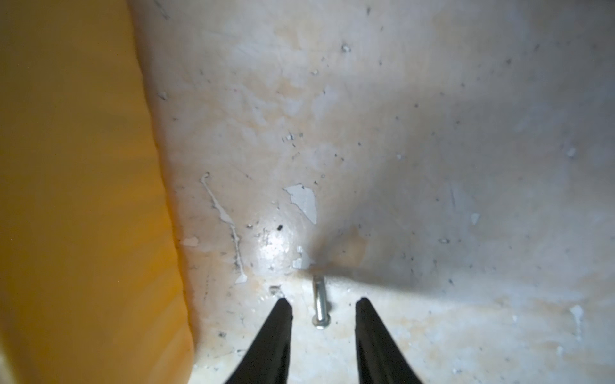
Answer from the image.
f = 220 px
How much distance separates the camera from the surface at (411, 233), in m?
Roughly 0.100 m.
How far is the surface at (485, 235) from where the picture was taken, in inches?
Roughly 3.9 in.
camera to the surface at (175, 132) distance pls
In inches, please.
Roughly 3.8 in.
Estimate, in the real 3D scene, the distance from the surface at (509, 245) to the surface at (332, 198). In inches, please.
Roughly 3.3 in.
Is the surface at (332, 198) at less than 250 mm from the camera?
Yep.
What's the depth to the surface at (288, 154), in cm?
Roughly 9.6 cm.
